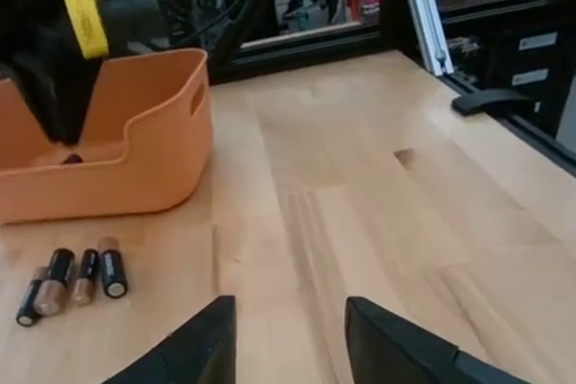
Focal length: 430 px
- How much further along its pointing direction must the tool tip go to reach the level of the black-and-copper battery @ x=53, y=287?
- 129 mm.
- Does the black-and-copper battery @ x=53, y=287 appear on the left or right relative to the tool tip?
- Left.
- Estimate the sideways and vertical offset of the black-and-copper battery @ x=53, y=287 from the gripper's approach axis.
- 133 mm left and 56 mm down.
